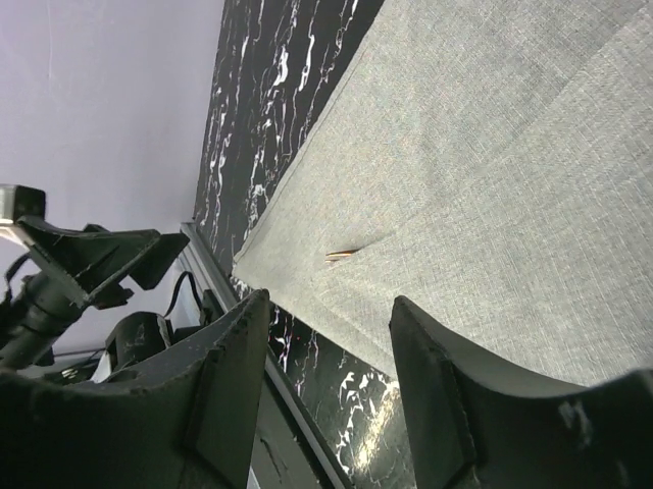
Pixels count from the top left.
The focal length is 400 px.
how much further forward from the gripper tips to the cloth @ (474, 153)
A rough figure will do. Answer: 11 cm.
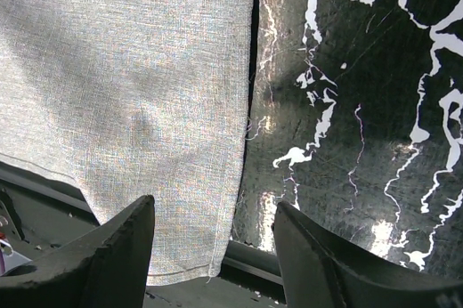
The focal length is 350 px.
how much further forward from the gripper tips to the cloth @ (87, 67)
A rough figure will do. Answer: 10 cm.
